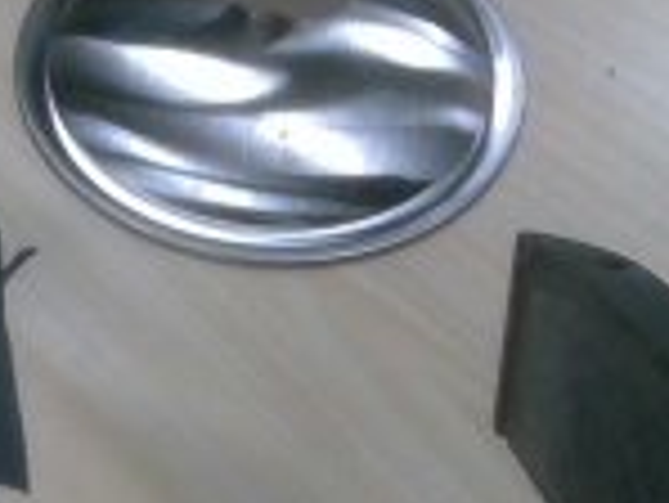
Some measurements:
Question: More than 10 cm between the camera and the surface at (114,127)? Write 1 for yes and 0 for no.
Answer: 1

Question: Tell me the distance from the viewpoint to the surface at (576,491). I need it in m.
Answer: That's 0.092 m.

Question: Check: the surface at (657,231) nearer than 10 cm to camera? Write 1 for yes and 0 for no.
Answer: 0

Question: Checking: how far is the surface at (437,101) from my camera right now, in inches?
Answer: It's roughly 11.2 in from the lens.

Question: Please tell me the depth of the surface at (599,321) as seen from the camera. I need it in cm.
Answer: Around 8.9 cm.

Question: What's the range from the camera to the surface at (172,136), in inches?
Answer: 10.4 in or so.

